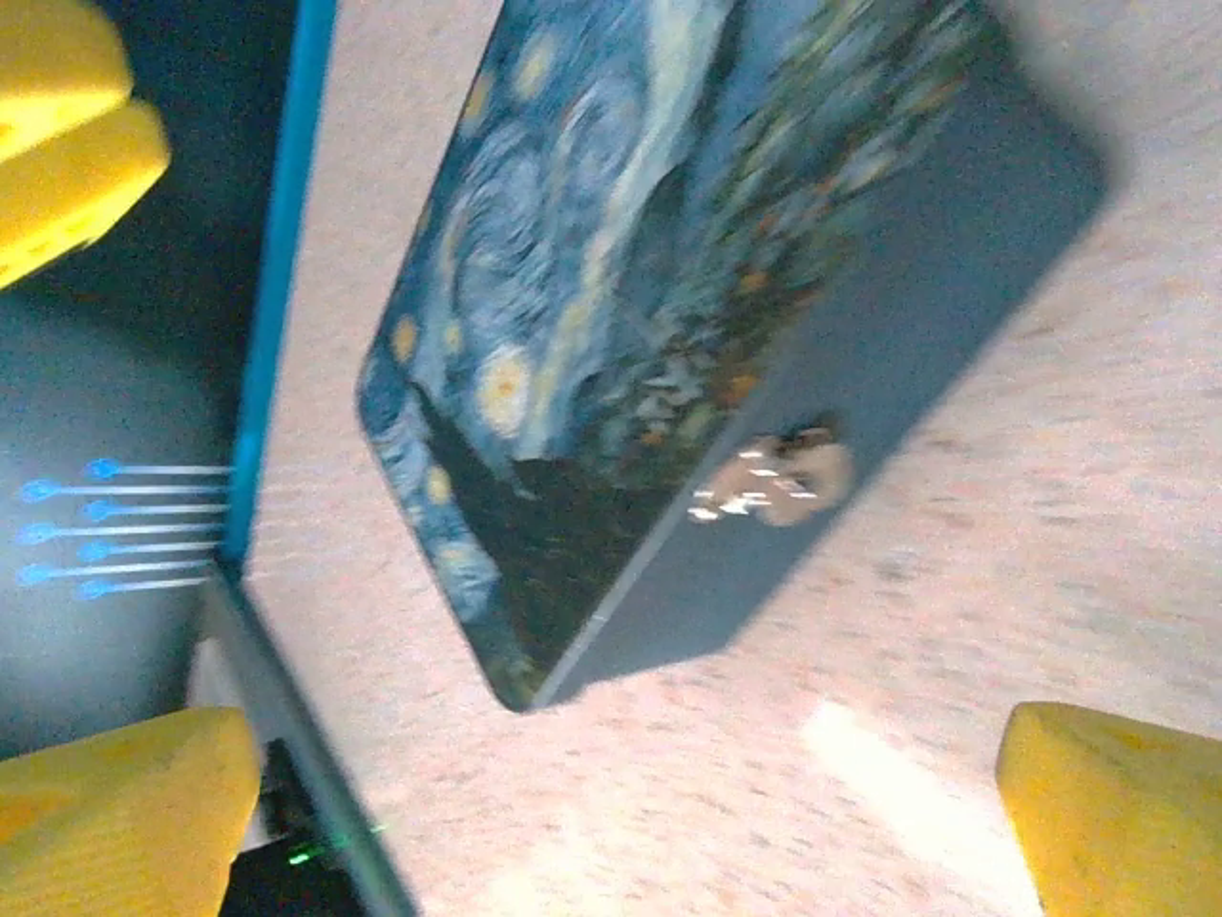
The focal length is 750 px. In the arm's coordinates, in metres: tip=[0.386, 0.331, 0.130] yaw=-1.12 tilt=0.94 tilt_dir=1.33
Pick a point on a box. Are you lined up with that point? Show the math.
Box: pixel (629, 230)
Spot straight below the gripper: (986, 641)
Error right in the image: about -0.036 m
Error up in the image: about 0.086 m
Image right, in the arm's axes = (cos(yaw), sin(yaw)) = (cos(-1.12), sin(-1.12)) = (0.436, -0.900)
Image up, in the arm's axes = (-sin(yaw), cos(yaw)) = (0.900, 0.436)
Move = error right * image right + error up * image up = -0.036 * (0.436, -0.900) + 0.086 * (0.900, 0.436) = (0.062, 0.070) m
Goal = tip + move = (0.386, 0.331) + (0.062, 0.070) = (0.448, 0.401) m
Length of the move = sqrt(0.062^2 + 0.070^2) = 0.094 m
Lined up (within 0.02 m)? 0.094 >= 0.02, so no
